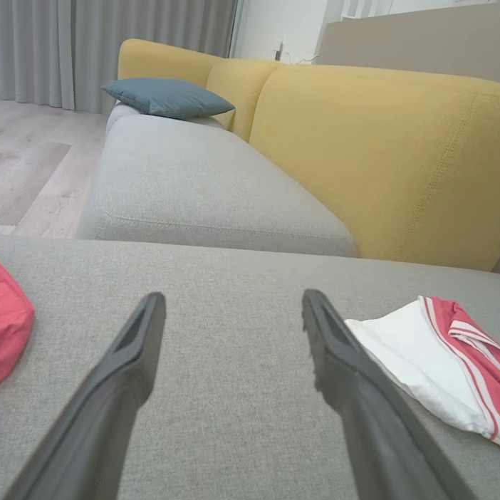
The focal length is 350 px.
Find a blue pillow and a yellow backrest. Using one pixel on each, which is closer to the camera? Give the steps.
Blue pillow: at (160, 97), depth ≈ 154.4 cm
Yellow backrest: at (419, 150), depth ≈ 66.1 cm
Compare the depths: 66.1 < 154.4
Answer: yellow backrest
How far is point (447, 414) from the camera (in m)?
0.26
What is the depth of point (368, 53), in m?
1.33
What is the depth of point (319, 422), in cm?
24.3
